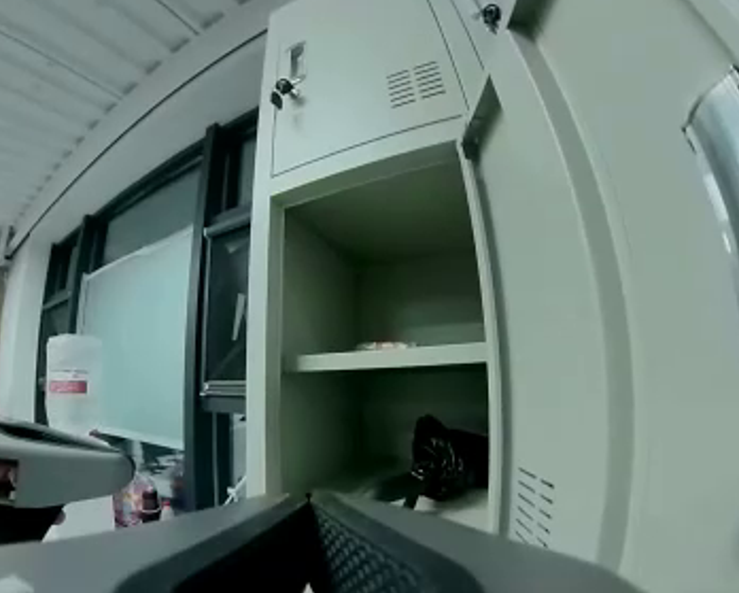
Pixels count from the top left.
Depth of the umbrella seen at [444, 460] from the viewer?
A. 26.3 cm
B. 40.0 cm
B. 40.0 cm
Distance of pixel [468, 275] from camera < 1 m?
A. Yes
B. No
A. Yes
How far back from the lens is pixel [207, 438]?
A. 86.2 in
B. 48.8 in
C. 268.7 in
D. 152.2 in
B. 48.8 in
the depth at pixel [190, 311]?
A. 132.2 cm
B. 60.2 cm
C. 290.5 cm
A. 132.2 cm
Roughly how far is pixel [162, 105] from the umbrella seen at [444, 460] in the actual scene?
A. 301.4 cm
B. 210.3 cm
B. 210.3 cm
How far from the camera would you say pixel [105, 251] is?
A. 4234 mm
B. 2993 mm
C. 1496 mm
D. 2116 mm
D. 2116 mm
